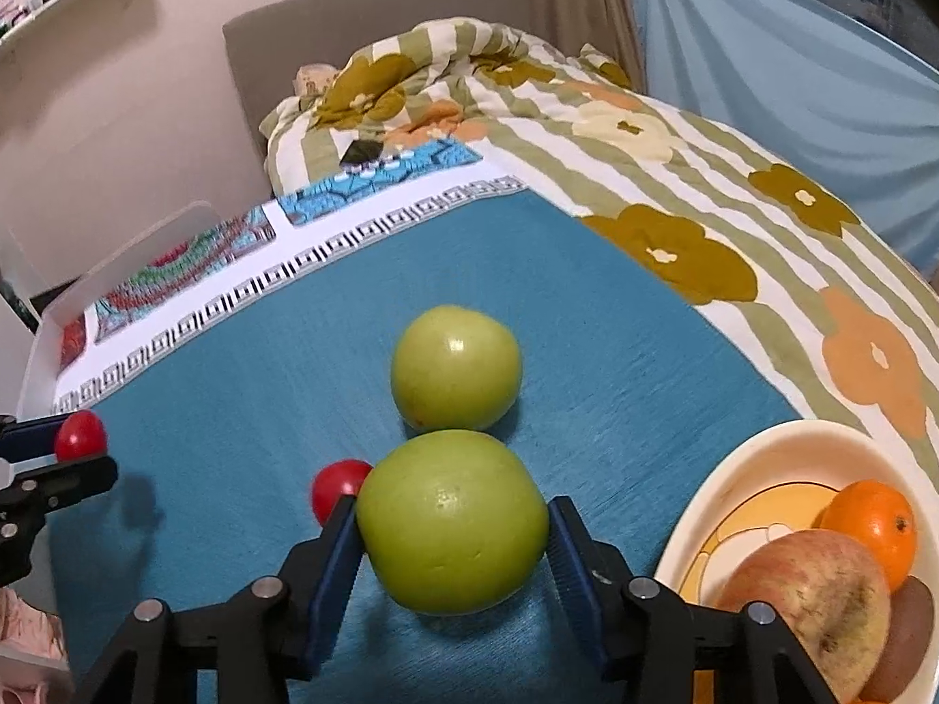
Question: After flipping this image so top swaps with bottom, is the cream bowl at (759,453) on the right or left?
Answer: right

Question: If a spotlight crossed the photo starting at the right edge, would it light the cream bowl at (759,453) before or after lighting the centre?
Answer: before

